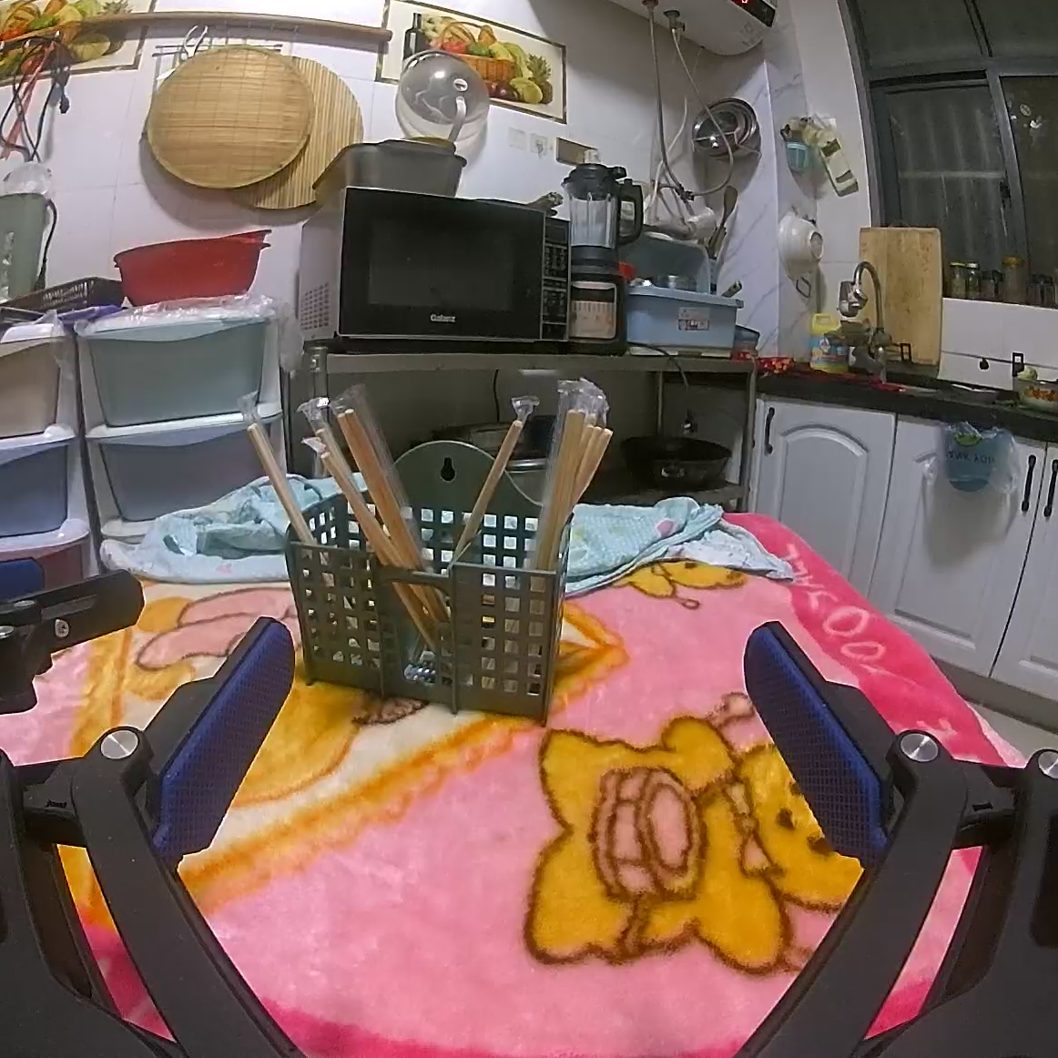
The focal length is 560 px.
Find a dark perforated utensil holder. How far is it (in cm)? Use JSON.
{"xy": [495, 653], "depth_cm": 32.5}
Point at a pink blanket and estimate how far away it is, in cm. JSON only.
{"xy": [622, 879], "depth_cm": 20.4}
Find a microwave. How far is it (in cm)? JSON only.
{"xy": [399, 267], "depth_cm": 87.9}
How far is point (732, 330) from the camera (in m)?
1.454
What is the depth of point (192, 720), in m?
0.072
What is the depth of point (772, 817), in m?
0.232
